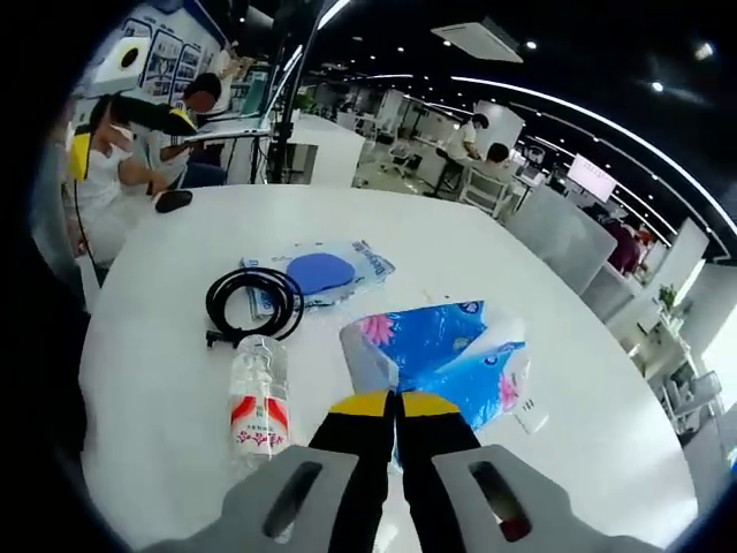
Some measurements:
As for the small white tag at (530, 415) and the point at (252, 224), the farther away is the point at (252, 224).
As for the point at (244, 372) and the point at (294, 156), the farther away is the point at (294, 156).
As for the point at (448, 126) and the point at (547, 163), the farther away is the point at (448, 126).
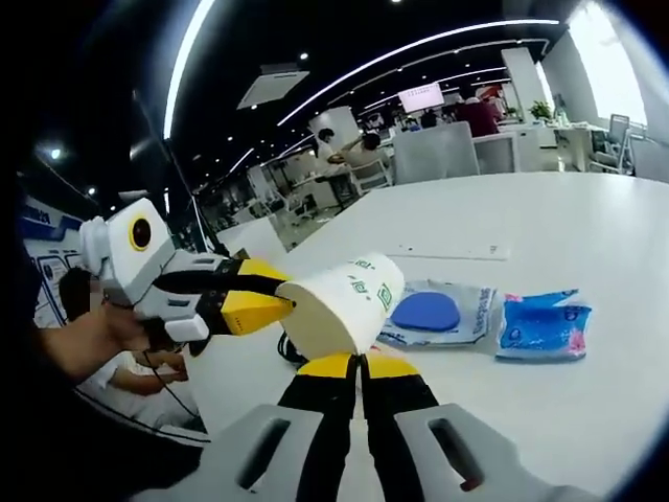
As for the point at (354, 124) and the point at (411, 68), the farther away is the point at (354, 124).
As for the point at (389, 211) and the point at (281, 177), the farther away is the point at (281, 177).
As for the point at (491, 377) and the point at (259, 436), the farther away is the point at (491, 377).
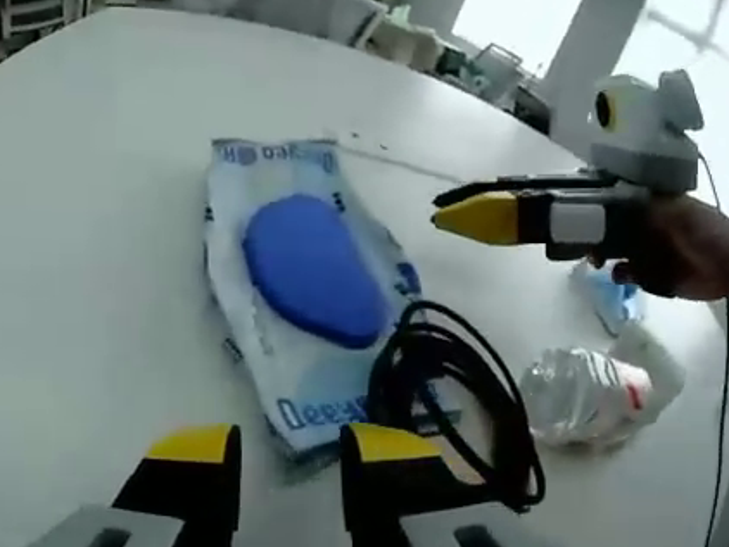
As for the point at (221, 411) and the wipes pack at (308, 282), the farther away is the wipes pack at (308, 282).
As for the point at (137, 61) and the point at (173, 2), the farther away is the point at (173, 2).
As for the point at (306, 546) and the point at (253, 195), the farther away is the point at (253, 195).
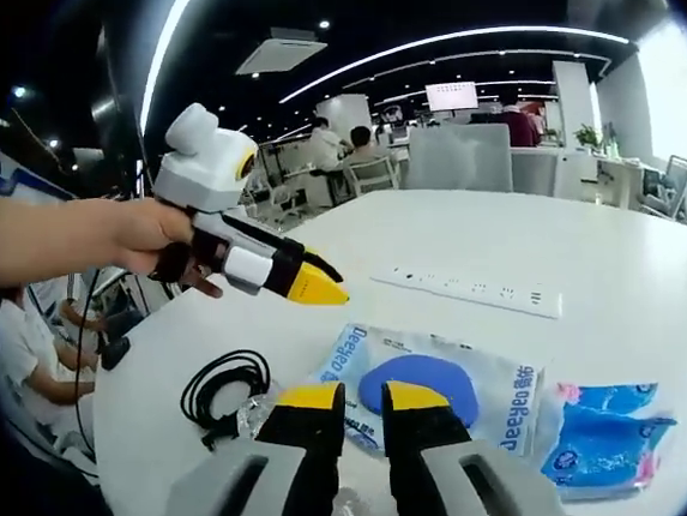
As for the point at (145, 331) and the power strip at (474, 292), the farther away is the point at (145, 331).
As for the point at (259, 313) and the disc packet at (414, 367), the farther away is the point at (259, 313).
As for the point at (514, 115) and the point at (415, 445), the farther away is the point at (514, 115).
